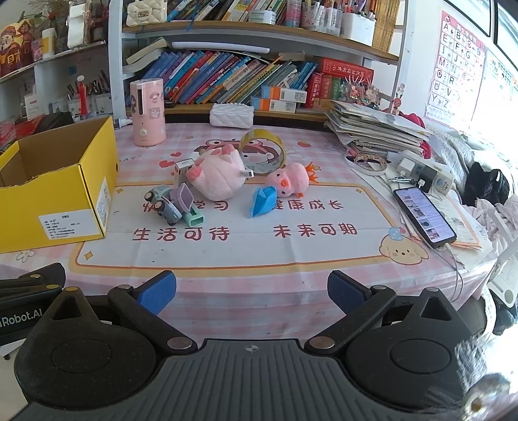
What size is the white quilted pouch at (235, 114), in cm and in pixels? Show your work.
True size: about 12.2 cm
Endpoints: (209, 113), (253, 116)
Size in the image = sqrt((253 - 209)^2 + (116 - 113)^2) = 44 px
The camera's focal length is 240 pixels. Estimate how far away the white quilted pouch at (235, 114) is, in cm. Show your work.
Depth = focal length * true size / size in the image = 240 * 12.2 / 44 = 66.5 cm
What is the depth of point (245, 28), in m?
0.57
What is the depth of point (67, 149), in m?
0.37
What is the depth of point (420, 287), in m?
0.29
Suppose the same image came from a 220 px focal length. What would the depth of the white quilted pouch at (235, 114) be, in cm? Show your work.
Depth = focal length * true size / size in the image = 220 * 12.2 / 44 = 61.0 cm
